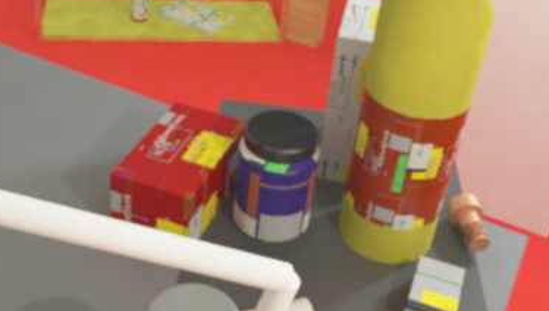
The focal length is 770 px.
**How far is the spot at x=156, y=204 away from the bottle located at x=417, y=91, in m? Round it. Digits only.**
0.24

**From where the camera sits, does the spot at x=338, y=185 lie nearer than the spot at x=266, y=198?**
no

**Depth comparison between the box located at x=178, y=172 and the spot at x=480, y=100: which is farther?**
spot at x=480, y=100

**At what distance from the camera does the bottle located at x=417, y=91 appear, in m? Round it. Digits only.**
0.59

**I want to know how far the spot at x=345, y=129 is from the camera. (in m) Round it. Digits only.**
0.74

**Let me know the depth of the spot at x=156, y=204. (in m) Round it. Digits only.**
0.66

